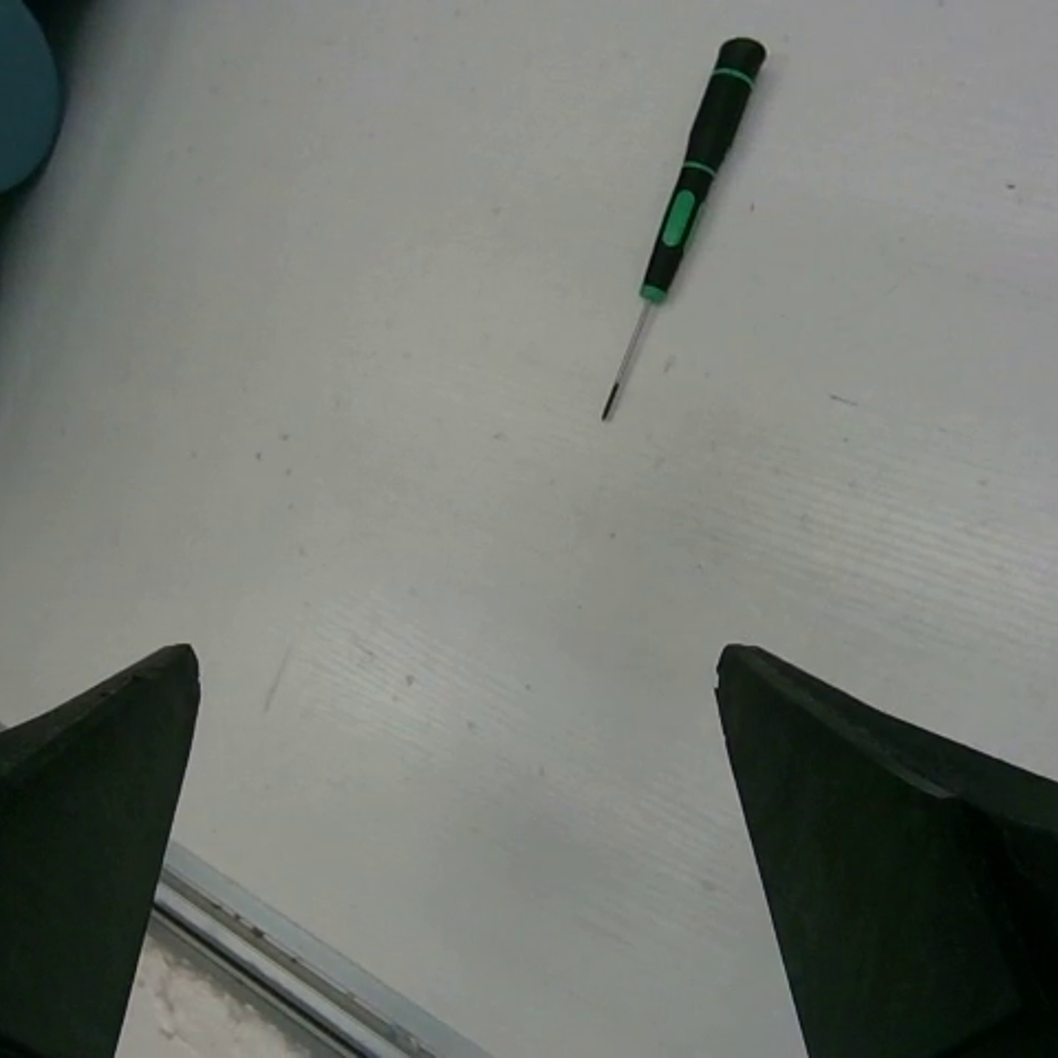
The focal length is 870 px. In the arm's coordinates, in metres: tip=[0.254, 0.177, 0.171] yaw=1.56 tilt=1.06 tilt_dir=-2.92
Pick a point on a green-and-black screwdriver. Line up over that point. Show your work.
Green-and-black screwdriver: pixel (741, 56)
Spot straight below the gripper: (649, 676)
Error right in the picture ≈ 0.049 m
Error up in the picture ≈ 0.221 m
Picture right, in the arm's axes = (cos(yaw), sin(yaw)) = (cos(1.56), sin(1.56)) = (0.011, 1.000)
Picture up, in the arm's axes = (-sin(yaw), cos(yaw)) = (-1.000, 0.011)
Move = error right × picture right + error up × picture up = 0.049 × (0.011, 1.000) + 0.221 × (-1.000, 0.011) = (-0.220, 0.051) m
Goal = tip + move = (0.254, 0.177) + (-0.220, 0.051) = (0.034, 0.228) m
Distance to move = √((-0.220)² + 0.051²) = 0.226 m
Lined up before the move (within 0.02 m)? 0.226 ≥ 0.02, so no
